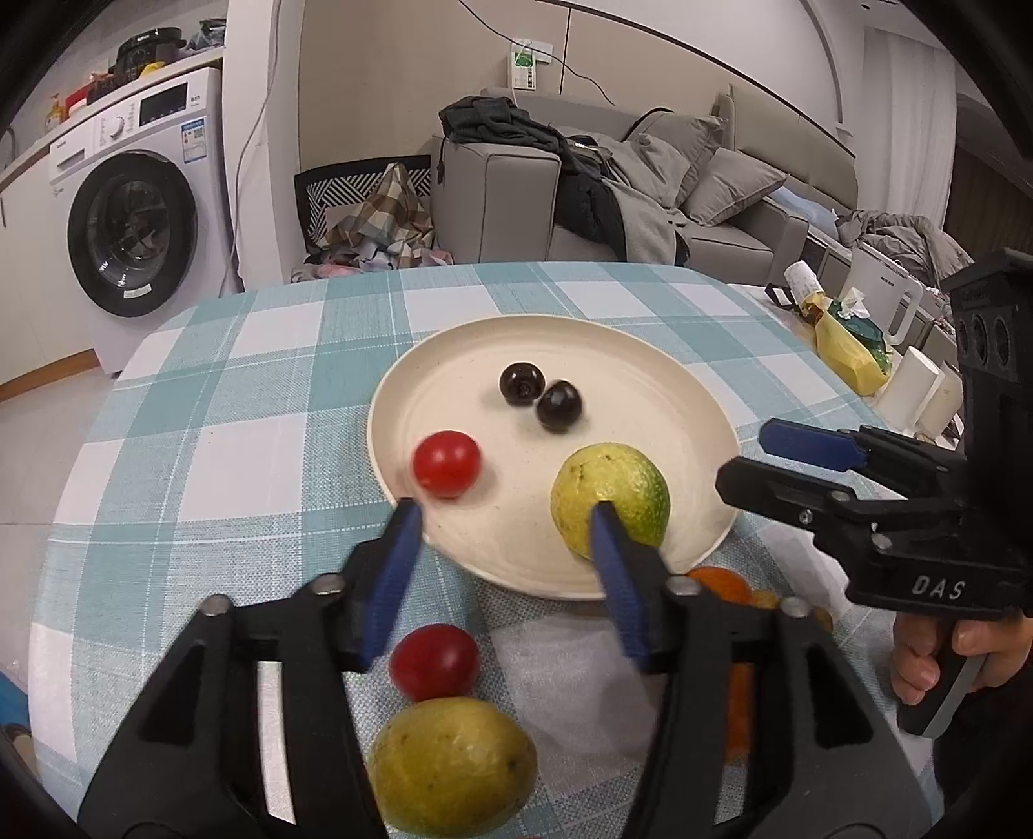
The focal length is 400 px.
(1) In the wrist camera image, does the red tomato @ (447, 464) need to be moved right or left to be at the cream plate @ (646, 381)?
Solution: right
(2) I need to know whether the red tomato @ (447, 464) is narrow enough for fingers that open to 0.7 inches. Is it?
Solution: no
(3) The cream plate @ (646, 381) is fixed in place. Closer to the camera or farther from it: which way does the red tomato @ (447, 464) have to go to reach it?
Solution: farther
